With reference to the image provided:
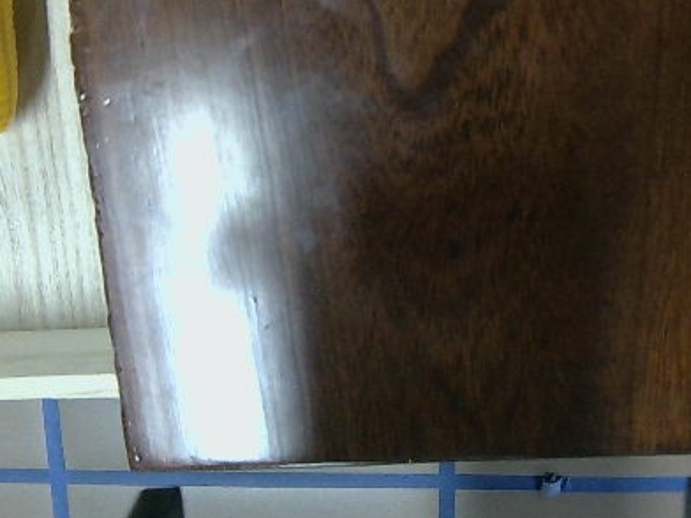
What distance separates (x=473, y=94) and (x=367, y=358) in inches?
3.46

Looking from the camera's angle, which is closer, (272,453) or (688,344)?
(688,344)

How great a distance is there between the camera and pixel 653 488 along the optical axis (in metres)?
0.488

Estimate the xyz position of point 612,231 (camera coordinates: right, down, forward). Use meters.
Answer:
(0.079, -0.008, 0.241)

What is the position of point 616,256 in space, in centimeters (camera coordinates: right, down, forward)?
(8.1, -0.1, 24.3)

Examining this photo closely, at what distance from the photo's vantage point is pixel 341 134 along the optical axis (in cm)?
24.0

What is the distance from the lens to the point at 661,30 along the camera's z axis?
0.738 feet

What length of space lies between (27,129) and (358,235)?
0.172m

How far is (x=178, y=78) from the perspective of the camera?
23.9cm

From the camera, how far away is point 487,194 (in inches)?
9.50

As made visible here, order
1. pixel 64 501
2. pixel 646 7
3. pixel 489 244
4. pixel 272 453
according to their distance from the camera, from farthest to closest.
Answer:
pixel 64 501 > pixel 272 453 > pixel 489 244 > pixel 646 7

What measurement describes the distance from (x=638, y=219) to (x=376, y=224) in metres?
0.078

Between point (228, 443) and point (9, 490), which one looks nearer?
point (228, 443)

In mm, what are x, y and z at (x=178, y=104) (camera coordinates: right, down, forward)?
(-49, -46, 241)

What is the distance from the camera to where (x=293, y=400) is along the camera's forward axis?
26.4 cm

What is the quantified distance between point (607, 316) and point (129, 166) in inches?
5.98

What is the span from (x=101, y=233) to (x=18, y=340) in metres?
0.126

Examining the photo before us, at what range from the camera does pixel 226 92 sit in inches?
9.42

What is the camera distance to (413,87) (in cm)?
23.4

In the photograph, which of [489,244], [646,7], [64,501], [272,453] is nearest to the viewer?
[646,7]

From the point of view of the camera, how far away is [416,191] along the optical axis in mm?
243

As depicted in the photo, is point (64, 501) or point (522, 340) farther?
point (64, 501)

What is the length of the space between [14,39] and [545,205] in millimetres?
215
